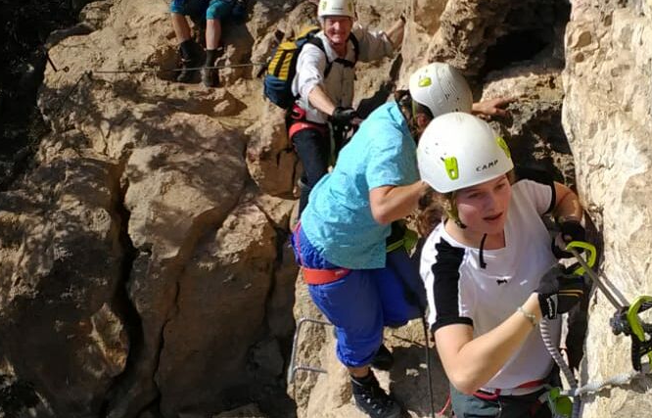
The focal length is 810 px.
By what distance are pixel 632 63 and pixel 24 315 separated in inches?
280

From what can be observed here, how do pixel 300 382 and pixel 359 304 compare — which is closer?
pixel 359 304

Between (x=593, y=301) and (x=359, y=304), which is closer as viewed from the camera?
(x=593, y=301)

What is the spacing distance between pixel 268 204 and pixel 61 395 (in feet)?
10.1

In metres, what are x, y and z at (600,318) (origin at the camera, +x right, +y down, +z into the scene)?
(1.20, 0.48, 3.43)

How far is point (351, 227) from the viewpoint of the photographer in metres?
4.72

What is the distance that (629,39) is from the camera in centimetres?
358

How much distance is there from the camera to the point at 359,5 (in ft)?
25.4

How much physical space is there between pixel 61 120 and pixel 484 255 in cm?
743

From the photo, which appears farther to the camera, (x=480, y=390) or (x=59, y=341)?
(x=59, y=341)

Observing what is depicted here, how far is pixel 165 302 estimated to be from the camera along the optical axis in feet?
28.2

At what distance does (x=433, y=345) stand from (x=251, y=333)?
3579 millimetres

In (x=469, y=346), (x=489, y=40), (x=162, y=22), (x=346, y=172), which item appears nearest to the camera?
(x=469, y=346)

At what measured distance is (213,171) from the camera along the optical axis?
341 inches

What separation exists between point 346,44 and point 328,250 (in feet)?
6.59

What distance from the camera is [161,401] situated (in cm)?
914

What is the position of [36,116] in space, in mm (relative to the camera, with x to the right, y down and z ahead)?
(-3744, -1203, 10910)

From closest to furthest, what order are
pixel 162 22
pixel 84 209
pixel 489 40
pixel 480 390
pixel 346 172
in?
pixel 480 390 → pixel 346 172 → pixel 489 40 → pixel 84 209 → pixel 162 22

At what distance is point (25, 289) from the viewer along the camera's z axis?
863cm

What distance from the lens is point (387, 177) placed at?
421 centimetres

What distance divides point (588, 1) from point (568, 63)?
0.32m

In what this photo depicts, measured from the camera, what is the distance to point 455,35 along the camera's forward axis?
18.2 ft

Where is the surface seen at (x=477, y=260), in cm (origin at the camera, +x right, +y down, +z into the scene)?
(67, 23, 353)
